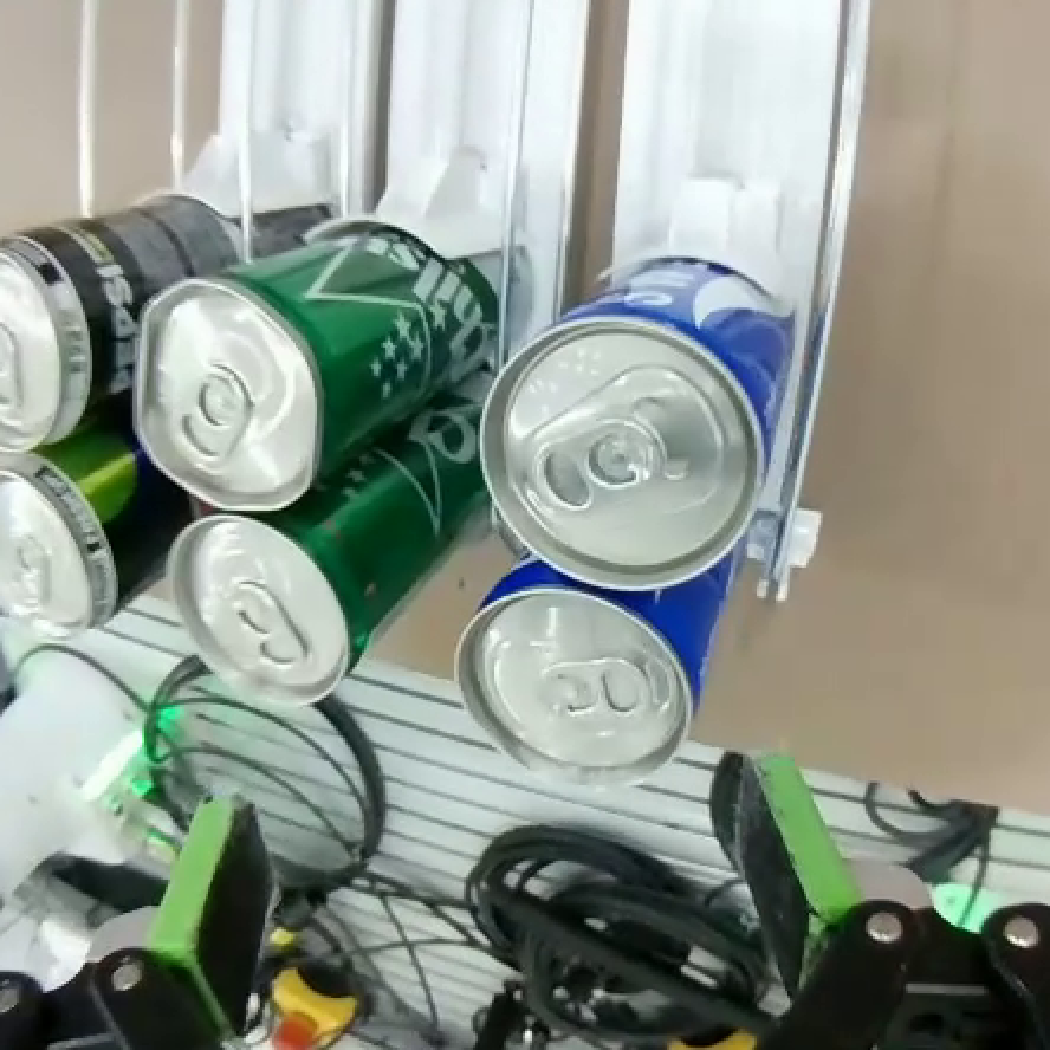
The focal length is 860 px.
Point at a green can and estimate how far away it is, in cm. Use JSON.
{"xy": [81, 521], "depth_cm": 19.5}
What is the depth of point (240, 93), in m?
0.269
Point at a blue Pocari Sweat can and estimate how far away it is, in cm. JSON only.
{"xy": [580, 679], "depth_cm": 17.4}
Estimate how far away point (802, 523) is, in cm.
28.9
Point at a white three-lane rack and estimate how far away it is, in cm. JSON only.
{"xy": [450, 131], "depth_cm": 25.9}
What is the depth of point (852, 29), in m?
0.214
